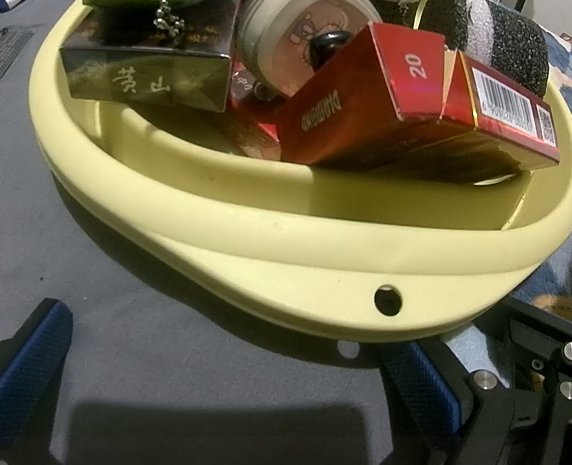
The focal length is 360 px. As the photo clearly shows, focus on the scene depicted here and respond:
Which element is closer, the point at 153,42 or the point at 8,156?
the point at 153,42

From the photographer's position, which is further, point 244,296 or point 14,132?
point 14,132

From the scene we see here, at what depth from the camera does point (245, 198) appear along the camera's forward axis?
0.096m

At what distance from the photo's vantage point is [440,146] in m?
0.080

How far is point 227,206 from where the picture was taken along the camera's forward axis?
3.19 inches

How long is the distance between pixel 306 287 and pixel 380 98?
0.141 feet

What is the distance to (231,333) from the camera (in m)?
0.101

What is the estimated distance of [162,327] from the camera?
98 millimetres

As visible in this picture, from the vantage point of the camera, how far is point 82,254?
0.334 ft

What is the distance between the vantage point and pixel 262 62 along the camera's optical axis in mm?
95

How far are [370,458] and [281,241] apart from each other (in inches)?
2.86

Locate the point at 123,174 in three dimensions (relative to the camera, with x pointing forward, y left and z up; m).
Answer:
(0.081, 0.040, 0.014)

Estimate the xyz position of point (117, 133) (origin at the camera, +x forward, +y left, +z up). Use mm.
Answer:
(102, 53, 32)

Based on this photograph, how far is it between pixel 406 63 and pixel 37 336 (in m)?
0.109

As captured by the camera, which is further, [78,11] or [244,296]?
[78,11]

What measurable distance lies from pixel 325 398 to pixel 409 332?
0.036 m

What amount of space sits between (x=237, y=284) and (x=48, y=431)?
0.073 meters

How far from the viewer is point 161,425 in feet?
0.278

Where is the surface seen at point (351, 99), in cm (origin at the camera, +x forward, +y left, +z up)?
(7.6, -1.6, 3.0)

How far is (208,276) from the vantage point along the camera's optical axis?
78mm

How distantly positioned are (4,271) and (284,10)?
0.399 feet
